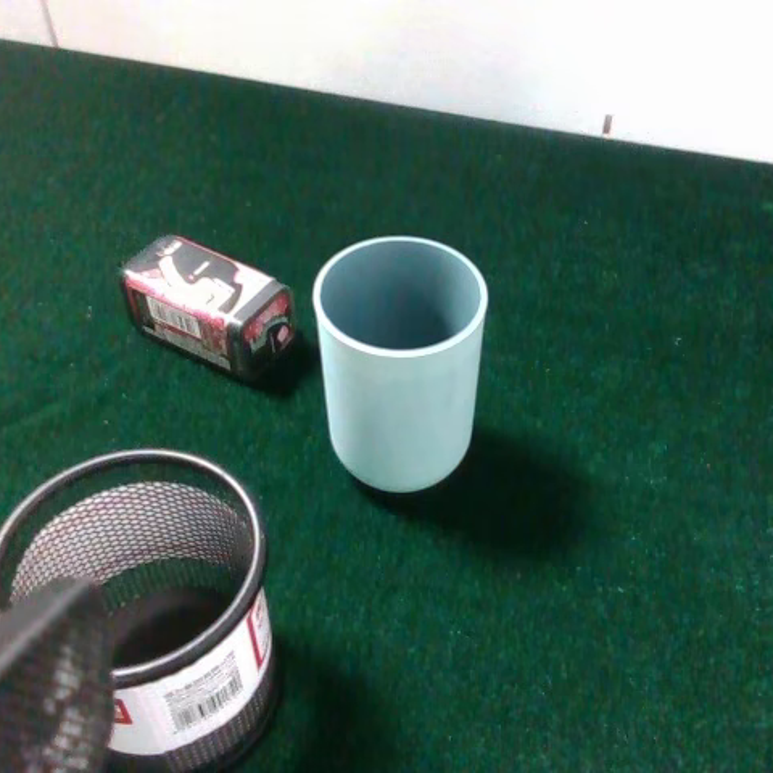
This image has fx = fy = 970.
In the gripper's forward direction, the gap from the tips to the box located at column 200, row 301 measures 36.3 cm.
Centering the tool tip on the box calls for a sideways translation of 12.5 cm left.
